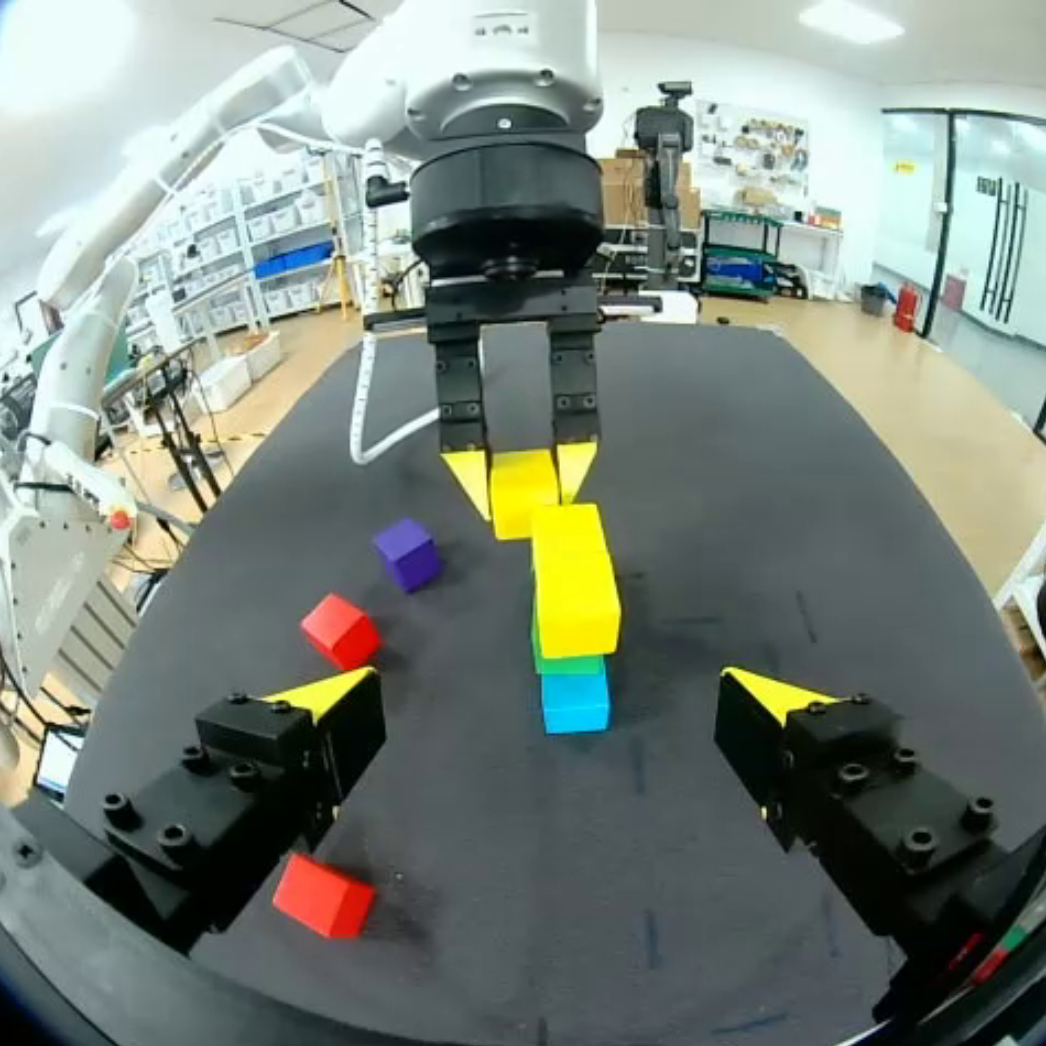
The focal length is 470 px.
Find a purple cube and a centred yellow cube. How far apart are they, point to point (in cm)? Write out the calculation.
Purple cube: at (408, 549), depth ≈ 27.4 cm
Centred yellow cube: at (520, 474), depth ≈ 21.8 cm
Gap in the image plane ≈ 8.6 cm
Depth gap = 27.4 - 21.8 = 5.6 cm
Total distance = sqrt(gap in the image plane^2 + depth gap^2) = sqrt(8.6^2 + 5.6^2) = 10.3 cm
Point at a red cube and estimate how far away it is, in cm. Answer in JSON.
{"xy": [340, 628], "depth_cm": 22.9}
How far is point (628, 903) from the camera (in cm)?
14.6
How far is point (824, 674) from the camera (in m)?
0.227
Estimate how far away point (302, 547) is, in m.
0.318
